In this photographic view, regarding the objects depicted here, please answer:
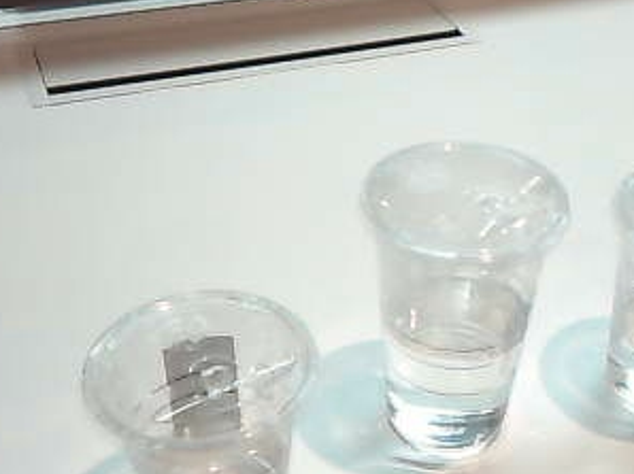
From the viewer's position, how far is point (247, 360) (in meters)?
0.424

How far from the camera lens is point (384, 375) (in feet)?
1.809

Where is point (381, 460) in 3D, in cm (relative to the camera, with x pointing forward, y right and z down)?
(50.2, 3.4, 11.7)

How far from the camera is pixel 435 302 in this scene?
1.420ft

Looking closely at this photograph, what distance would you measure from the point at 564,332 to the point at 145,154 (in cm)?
34.8

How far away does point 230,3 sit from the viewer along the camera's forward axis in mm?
972

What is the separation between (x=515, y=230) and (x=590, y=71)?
1.594 feet

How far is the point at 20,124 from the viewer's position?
786 millimetres

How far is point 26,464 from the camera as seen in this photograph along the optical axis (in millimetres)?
509

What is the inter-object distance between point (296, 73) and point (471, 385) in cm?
45.4

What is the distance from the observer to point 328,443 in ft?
1.682

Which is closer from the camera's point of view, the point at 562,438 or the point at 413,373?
the point at 413,373

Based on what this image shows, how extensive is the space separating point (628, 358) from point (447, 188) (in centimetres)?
14.5

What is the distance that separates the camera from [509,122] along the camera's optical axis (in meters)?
0.787

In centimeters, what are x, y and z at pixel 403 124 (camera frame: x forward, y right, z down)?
(78.5, 7.0, -9.2)

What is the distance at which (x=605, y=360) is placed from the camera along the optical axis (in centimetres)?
55.6

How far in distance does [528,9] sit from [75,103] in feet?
1.476

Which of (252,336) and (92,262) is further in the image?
(92,262)

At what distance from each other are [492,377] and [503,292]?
5.8 centimetres

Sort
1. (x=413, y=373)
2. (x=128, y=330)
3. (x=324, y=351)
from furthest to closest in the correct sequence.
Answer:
(x=324, y=351), (x=413, y=373), (x=128, y=330)

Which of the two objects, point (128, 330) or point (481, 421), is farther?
point (481, 421)

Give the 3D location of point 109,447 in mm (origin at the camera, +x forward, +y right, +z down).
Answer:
(515, -107, 110)

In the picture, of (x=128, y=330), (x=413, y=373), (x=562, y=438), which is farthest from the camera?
(x=562, y=438)
